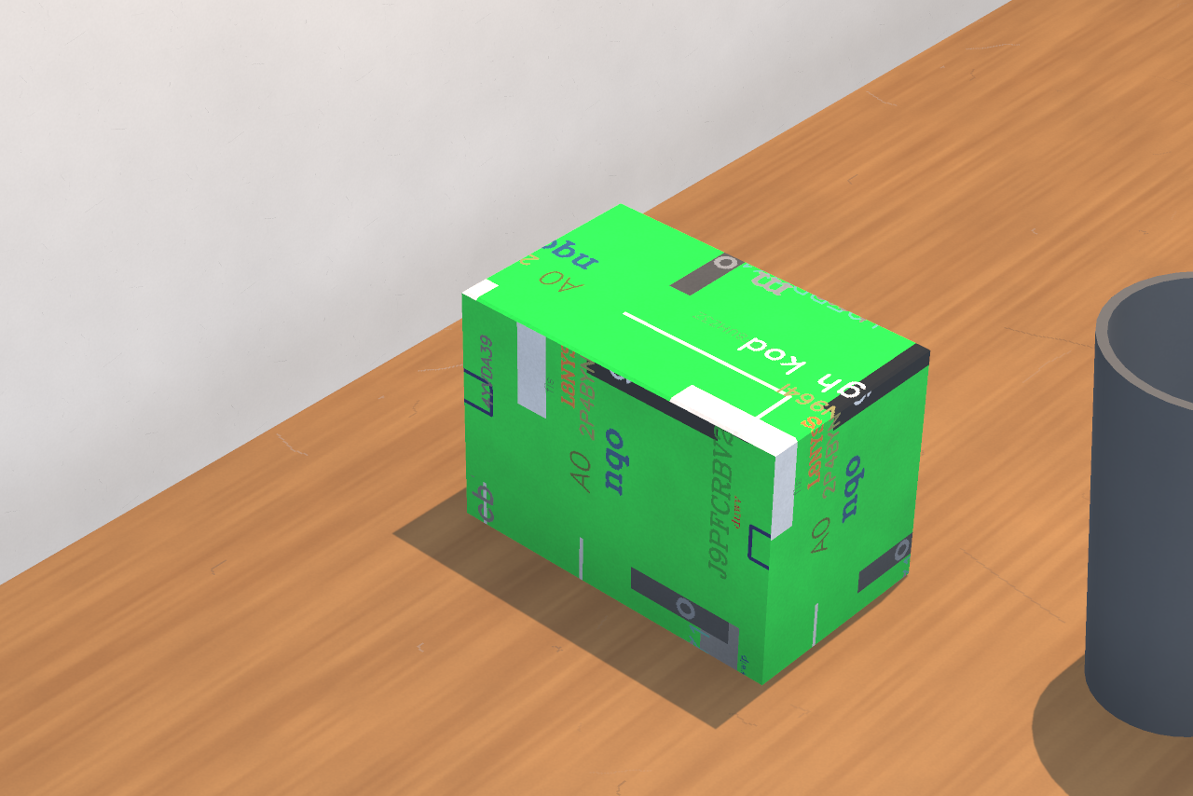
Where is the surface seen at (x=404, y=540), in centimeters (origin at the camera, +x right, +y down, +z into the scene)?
(-5.7, 4.2, 78.4)

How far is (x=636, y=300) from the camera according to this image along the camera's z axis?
0.744 meters

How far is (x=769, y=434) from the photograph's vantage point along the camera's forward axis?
692mm

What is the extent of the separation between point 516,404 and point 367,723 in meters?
0.102

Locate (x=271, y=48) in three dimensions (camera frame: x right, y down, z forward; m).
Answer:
(-0.100, -0.107, 0.809)

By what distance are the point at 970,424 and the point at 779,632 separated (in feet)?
0.459

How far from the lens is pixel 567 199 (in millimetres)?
956

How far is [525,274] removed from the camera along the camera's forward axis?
75.5cm

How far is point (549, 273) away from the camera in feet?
2.479

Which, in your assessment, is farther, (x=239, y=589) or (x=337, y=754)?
(x=239, y=589)

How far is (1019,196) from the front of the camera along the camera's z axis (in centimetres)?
95.0

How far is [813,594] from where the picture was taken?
73.2cm

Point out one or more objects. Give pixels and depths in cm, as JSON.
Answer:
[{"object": "box", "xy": [692, 436], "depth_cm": 70.5}]

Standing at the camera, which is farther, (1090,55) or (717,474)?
(1090,55)

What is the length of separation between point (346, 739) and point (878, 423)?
0.551 ft

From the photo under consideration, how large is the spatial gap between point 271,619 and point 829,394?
17.4 centimetres

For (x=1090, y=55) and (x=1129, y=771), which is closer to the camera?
(x=1129, y=771)

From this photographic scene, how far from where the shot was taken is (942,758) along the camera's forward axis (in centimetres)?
70.8
